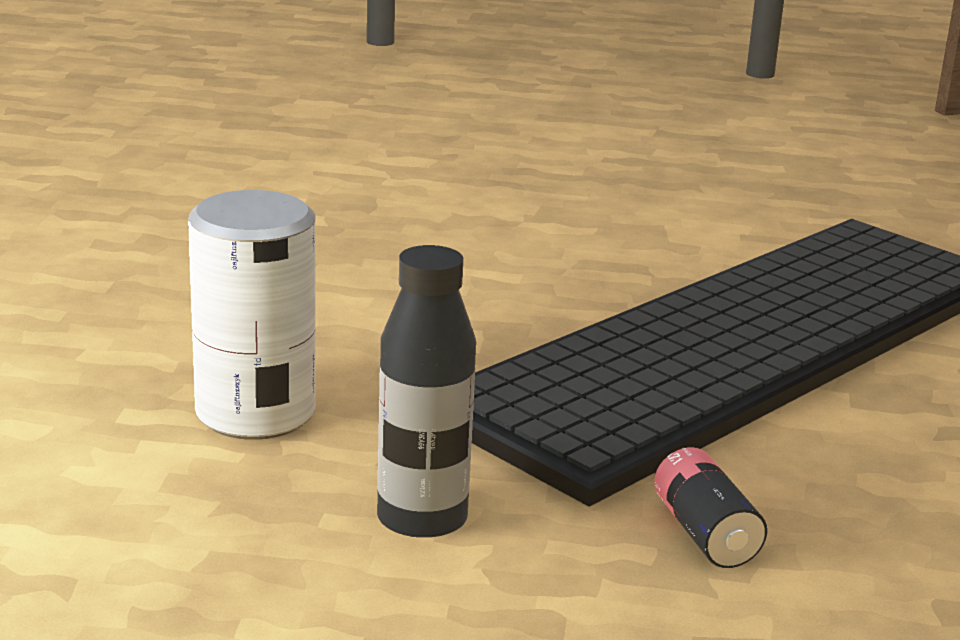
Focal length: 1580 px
How far into the scene is the surface at (462,245), counting from the camera? 1.114 metres
Now find how far the surface at (319,269) is from the battery at (710,508). 0.400 metres
Which is the far one, the keyboard at (709,357) or the battery at (710,508)? the keyboard
